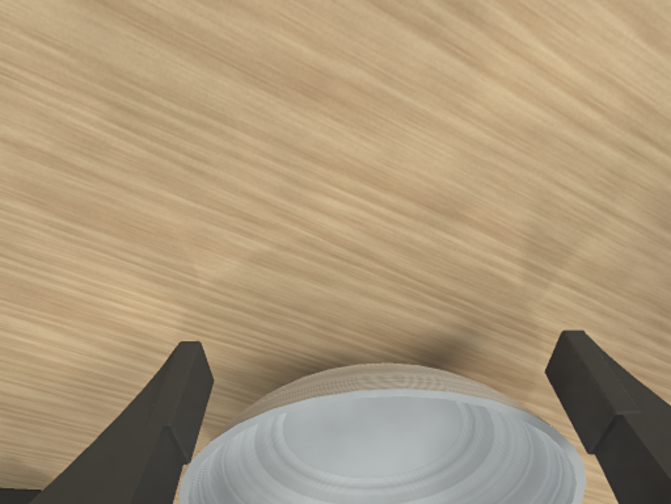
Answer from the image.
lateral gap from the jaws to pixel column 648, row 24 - right: 6 cm
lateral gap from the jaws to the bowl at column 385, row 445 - right: 1 cm
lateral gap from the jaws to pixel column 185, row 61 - left: 5 cm
